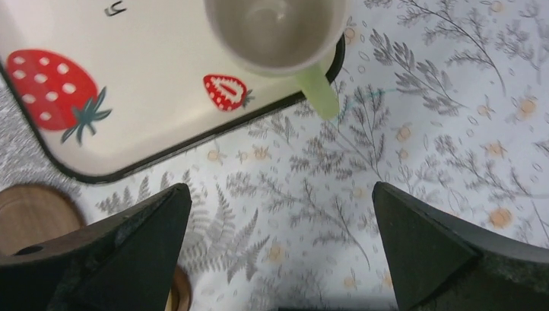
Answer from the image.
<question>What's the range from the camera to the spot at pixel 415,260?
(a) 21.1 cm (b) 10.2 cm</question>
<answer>b</answer>
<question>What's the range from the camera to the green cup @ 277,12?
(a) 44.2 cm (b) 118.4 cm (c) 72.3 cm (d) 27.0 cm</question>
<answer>d</answer>
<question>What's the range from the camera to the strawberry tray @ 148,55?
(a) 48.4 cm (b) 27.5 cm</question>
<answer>b</answer>
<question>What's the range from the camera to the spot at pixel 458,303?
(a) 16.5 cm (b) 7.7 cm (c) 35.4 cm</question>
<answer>b</answer>
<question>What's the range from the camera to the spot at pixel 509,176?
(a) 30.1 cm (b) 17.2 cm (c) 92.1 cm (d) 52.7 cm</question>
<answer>a</answer>
